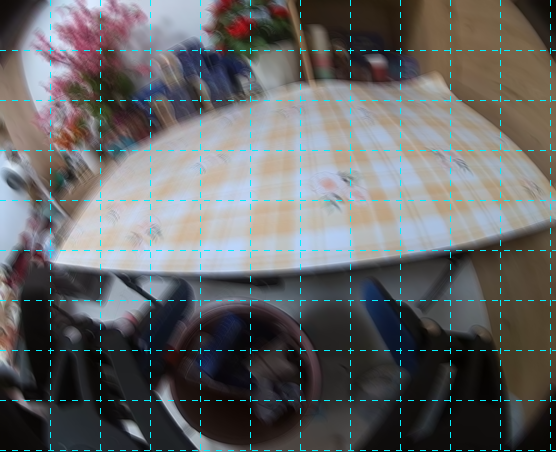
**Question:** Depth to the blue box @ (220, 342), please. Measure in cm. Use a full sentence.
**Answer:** Relative to the camera, the blue box @ (220, 342) sits at a depth of 31.0 cm.

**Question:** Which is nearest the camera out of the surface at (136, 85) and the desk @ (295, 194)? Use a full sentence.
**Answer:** Of the surface at (136, 85) and the desk @ (295, 194), nearest the camera position is the desk @ (295, 194).

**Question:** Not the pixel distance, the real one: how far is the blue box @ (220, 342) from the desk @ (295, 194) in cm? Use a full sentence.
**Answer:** Measured point to point, the blue box @ (220, 342) and the desk @ (295, 194) are 26.7 cm apart.

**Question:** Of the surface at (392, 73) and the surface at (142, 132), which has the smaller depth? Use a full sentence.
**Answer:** Comparing the surface at (392, 73) and the surface at (142, 132), the smaller distance from the camera belongs to the surface at (392, 73).

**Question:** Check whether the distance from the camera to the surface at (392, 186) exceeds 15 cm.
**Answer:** yes

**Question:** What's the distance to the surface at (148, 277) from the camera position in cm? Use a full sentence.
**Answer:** In camera coordinates, the surface at (148, 277) has a depth of 23.0 cm.

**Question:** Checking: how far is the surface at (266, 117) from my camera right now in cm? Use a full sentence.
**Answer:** The camera is separated from the surface at (266, 117) by 45.4 cm.

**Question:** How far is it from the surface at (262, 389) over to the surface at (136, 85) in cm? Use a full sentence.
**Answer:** Measured in 3D, the distance from the surface at (262, 389) to the surface at (136, 85) is 140.8 cm.

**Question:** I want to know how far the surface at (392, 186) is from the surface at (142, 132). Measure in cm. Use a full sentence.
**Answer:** The surface at (392, 186) and the surface at (142, 132) sit about 98.7 cm from each other.

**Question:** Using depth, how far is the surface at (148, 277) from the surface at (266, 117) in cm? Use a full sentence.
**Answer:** A string stretched from the surface at (148, 277) to the surface at (266, 117) would measure 40.9 cm.

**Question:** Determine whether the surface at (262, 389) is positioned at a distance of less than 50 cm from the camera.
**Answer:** yes

